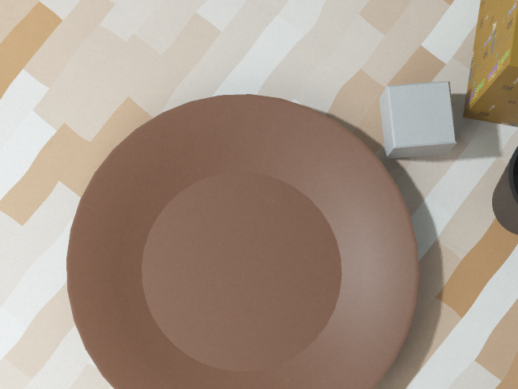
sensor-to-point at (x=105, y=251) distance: 1.33 m
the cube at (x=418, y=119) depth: 1.33 m
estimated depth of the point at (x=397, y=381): 1.34 m
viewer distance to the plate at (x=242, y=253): 1.35 m
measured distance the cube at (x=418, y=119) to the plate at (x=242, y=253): 0.16 m
